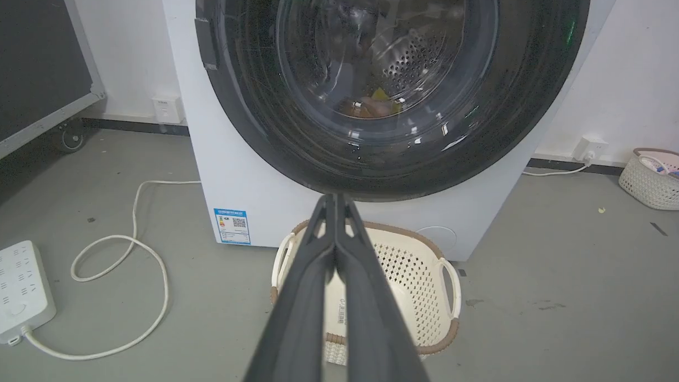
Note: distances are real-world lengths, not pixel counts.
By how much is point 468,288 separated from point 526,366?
180 millimetres

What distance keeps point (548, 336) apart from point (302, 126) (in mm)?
675

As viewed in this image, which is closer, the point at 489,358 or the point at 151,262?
the point at 489,358

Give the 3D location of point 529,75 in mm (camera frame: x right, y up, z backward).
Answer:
(263, 160, -361)

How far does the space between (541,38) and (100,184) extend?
3.728ft

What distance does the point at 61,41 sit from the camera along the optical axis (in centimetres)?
78.1

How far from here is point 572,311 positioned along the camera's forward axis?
0.623m

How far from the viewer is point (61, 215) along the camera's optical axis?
2.338 feet

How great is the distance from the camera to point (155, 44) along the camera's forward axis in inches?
34.80

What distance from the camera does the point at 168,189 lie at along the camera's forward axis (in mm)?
828

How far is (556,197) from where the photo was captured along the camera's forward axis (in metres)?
0.977

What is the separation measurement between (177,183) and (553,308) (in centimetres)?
108.8

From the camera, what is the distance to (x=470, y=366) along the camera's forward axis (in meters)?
0.516

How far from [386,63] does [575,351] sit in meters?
0.699

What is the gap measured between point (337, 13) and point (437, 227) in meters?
0.458

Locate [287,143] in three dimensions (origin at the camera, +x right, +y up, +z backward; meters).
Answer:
(-0.084, 0.077, -0.442)

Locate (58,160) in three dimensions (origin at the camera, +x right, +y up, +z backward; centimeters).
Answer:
(-98.7, 10.8, -90.1)

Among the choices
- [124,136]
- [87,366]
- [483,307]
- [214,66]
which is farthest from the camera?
[124,136]

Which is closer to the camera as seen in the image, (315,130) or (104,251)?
(315,130)

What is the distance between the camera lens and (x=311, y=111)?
46.2 cm

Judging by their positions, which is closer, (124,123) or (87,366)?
(87,366)

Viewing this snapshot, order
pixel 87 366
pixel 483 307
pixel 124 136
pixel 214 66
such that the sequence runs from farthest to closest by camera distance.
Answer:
pixel 124 136 → pixel 483 307 → pixel 87 366 → pixel 214 66

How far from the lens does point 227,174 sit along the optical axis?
20.48 inches
